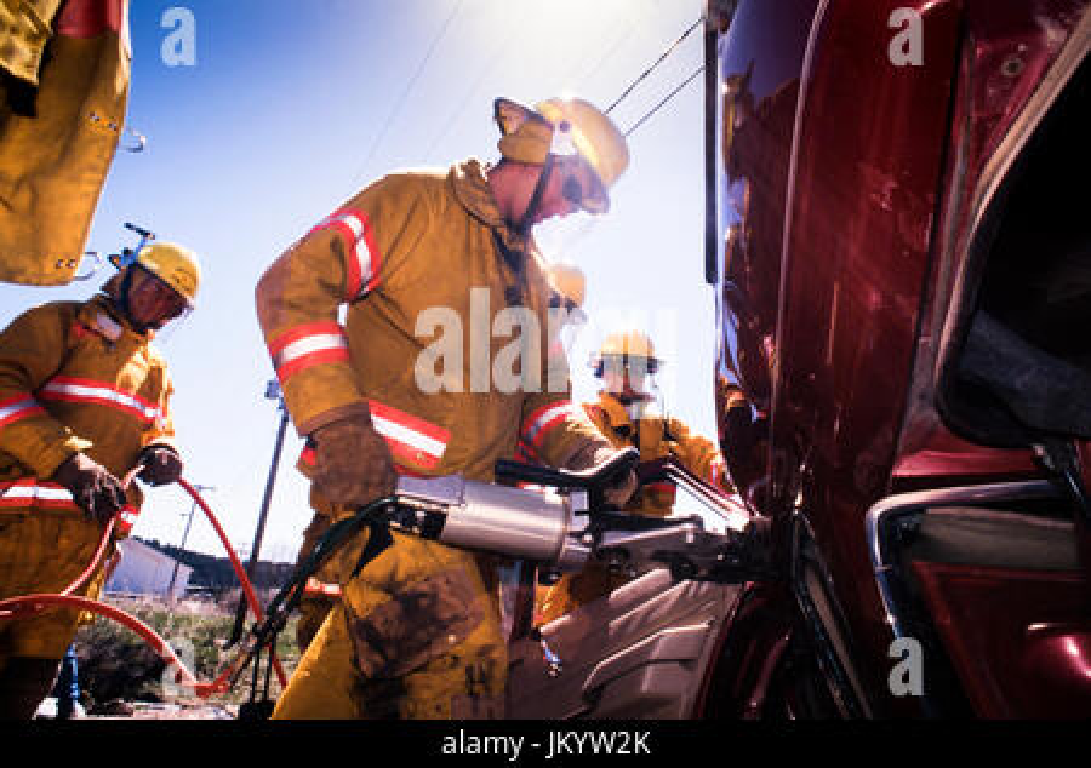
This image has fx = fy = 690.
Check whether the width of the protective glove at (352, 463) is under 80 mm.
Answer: no
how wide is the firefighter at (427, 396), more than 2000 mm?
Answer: no
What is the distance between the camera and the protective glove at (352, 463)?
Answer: It's 1176 mm away.
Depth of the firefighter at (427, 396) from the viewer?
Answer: I'd say 1399 mm.
